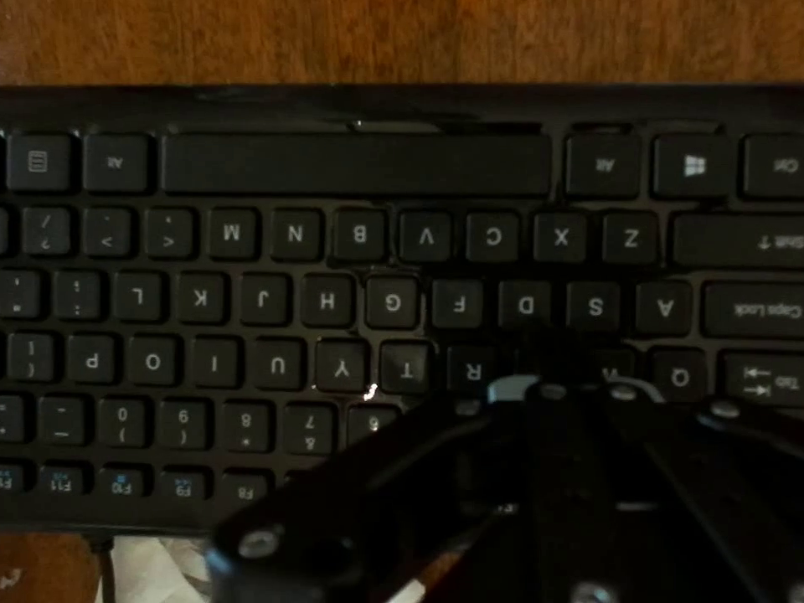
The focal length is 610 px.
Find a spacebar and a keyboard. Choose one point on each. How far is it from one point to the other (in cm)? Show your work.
Spacebar: at (289, 164), depth ~ 17.6 cm
Keyboard: at (222, 269), depth ~ 18.1 cm
Gap across the image ~ 3.6 cm
Depth gap = 18.1 - 17.6 = 0.5 cm
Distance = sqrt(gap across the image**2 + depth gap**2) = sqrt(3.6**2 + 0.5**2) = 3.6 cm
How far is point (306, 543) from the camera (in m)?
0.09
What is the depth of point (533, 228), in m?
0.17
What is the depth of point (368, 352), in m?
0.18
